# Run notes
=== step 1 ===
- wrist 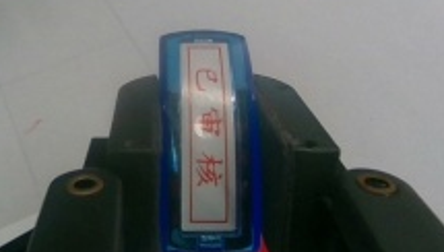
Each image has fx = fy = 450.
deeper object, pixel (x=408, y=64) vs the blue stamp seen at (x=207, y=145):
pixel (x=408, y=64)
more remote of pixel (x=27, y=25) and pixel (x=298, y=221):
pixel (x=27, y=25)
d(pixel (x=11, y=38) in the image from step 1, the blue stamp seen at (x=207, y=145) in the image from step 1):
25.7 cm
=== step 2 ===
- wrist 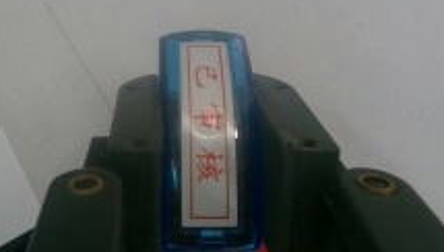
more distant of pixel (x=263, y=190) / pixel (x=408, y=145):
pixel (x=408, y=145)
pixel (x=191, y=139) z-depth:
9.0 cm
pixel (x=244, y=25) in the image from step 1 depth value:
31.4 cm
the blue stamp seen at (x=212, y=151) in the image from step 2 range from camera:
9.0 cm
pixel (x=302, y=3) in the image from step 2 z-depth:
18.1 cm
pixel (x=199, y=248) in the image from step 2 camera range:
8.9 cm
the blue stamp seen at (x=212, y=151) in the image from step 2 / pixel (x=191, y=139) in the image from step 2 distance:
0.5 cm
